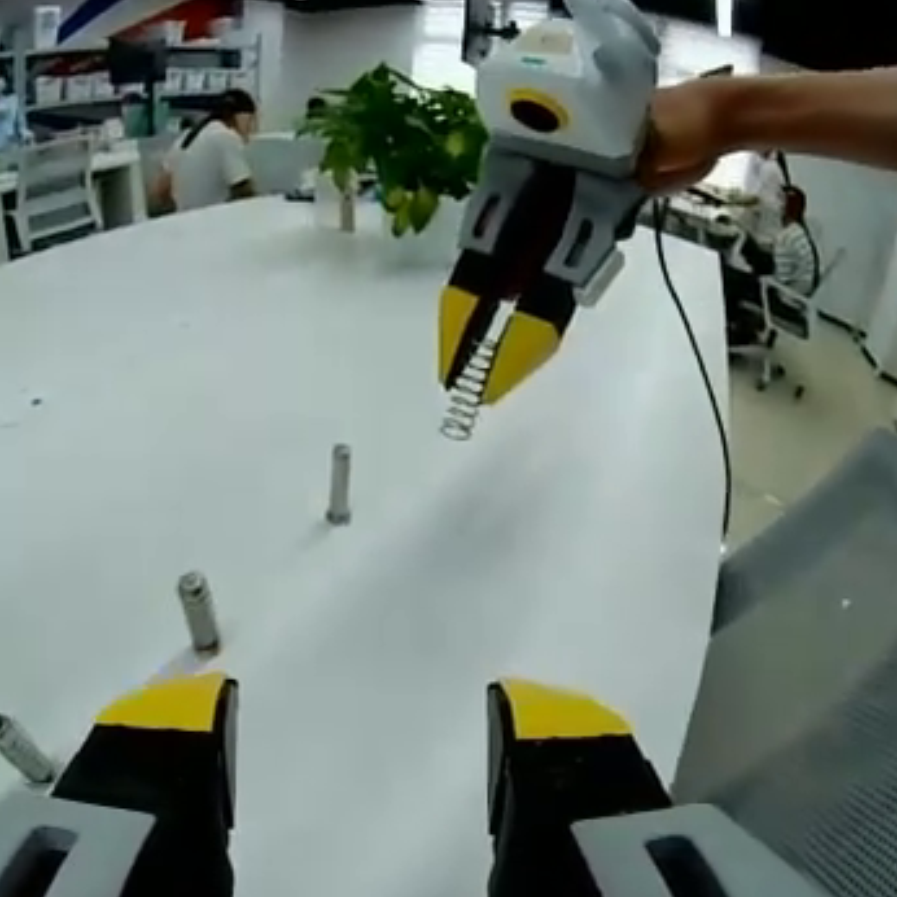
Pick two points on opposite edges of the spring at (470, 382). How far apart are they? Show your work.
True span: about 5.3 cm
Endpoints: (454, 440), (482, 342)
Apparent span = sqrt((482 - 454)^2 + (440 - 342)^2) = 102 px
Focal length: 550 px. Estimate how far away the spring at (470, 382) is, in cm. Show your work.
Depth = focal length * true span / apparent span = 550 * 5.3 / 102 = 28.6 cm
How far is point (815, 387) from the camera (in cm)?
268.4
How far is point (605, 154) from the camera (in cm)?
20.7
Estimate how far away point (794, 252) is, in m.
2.237
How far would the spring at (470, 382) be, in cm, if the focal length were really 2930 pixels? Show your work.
Depth = focal length * true span / apparent span = 2930 * 5.3 / 102 = 152.2 cm
